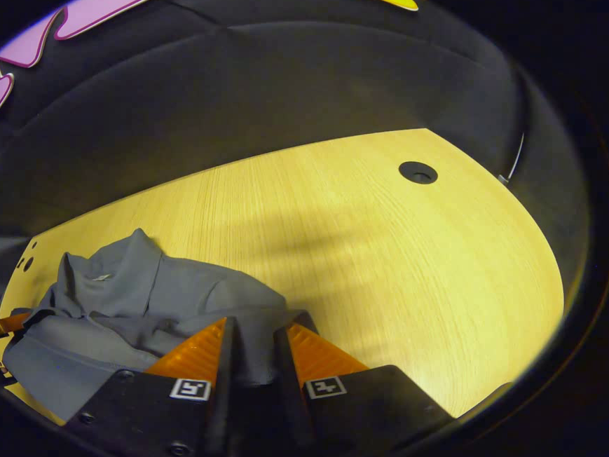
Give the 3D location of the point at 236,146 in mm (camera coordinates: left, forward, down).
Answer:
(99, 316, -144)

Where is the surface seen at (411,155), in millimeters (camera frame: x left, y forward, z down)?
(-186, 331, -132)

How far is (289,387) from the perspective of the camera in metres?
0.07

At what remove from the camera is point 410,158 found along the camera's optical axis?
0.33 metres

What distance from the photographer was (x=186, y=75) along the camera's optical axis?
177mm

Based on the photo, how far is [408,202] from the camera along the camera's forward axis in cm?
25.9

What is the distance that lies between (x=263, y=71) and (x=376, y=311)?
313mm

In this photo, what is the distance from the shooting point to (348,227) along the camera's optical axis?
0.794ft

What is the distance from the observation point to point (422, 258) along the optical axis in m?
0.20

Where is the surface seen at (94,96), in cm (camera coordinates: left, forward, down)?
(23.7, 13.5, -19.0)

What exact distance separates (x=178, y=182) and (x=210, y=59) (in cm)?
24.4

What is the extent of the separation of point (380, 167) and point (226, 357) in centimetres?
32.2

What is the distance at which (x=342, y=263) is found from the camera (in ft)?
0.69

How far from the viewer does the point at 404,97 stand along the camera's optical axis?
0.30 metres

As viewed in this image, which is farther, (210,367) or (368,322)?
(368,322)

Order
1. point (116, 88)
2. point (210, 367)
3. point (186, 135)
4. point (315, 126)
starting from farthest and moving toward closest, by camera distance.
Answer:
point (315, 126) > point (186, 135) > point (116, 88) > point (210, 367)

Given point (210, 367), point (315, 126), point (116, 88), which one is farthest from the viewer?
point (315, 126)

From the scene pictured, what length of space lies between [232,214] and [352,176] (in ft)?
0.57

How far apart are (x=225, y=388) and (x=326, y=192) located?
261mm

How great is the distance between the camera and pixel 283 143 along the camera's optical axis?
34.0 cm

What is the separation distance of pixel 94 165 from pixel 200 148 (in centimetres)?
18.2

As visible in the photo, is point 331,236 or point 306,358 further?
point 331,236
